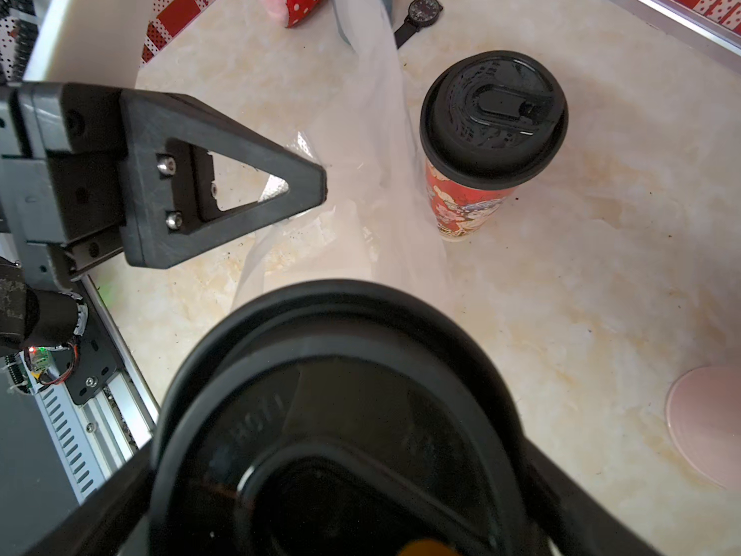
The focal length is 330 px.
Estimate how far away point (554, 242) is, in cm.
35.2
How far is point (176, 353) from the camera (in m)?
0.41
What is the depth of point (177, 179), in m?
0.14
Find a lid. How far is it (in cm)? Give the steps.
Pixel: (494, 103)
Edges: (494, 51), (494, 189)
Apparent size = 189 - 51 = 138 px
Physical size ≈ 8.4 cm
Depth = focal length × physical size / apparent size = 330 × 8.4 / 138 = 20.1 cm
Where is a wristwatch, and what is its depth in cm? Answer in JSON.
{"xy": [425, 9], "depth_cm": 44.2}
